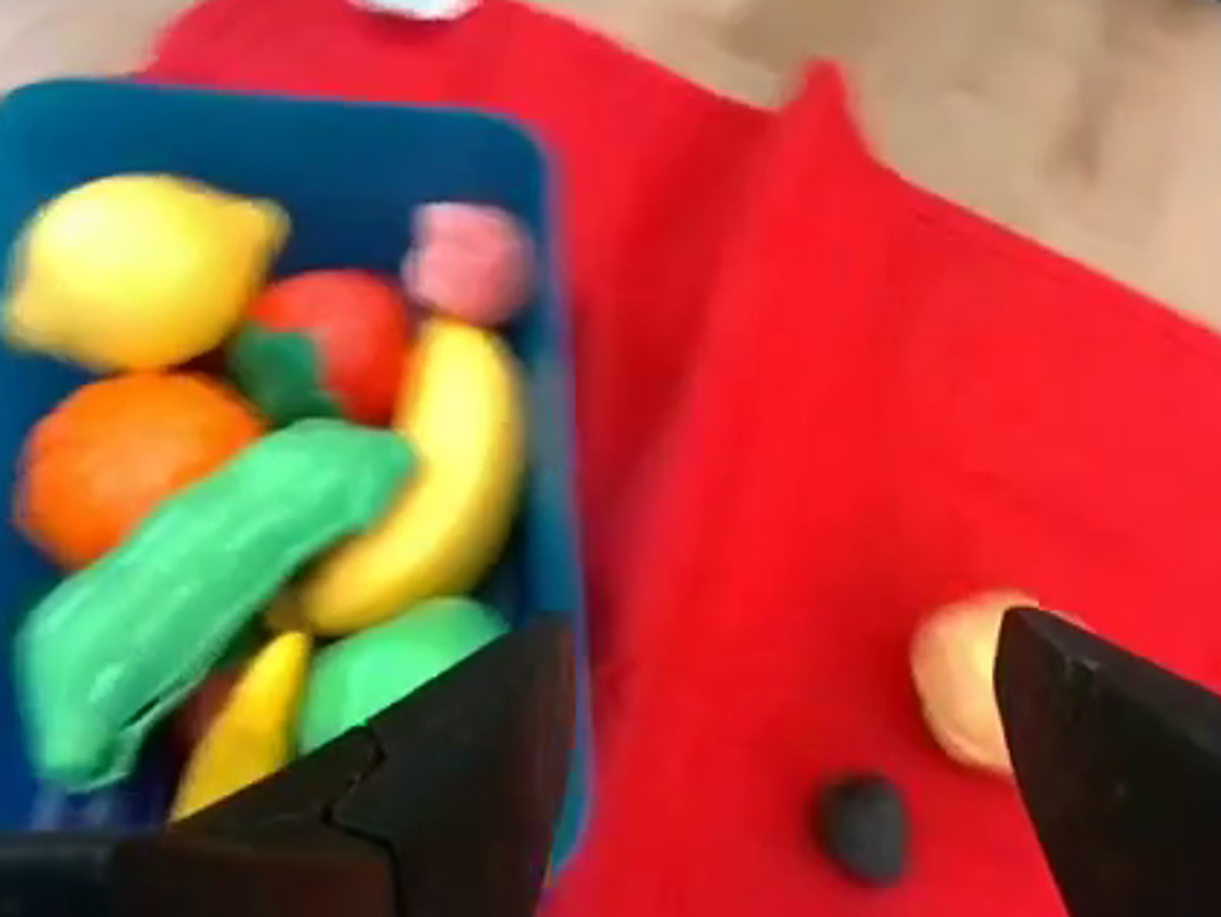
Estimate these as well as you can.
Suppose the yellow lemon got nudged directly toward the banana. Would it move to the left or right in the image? right
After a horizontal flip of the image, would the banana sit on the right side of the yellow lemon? no
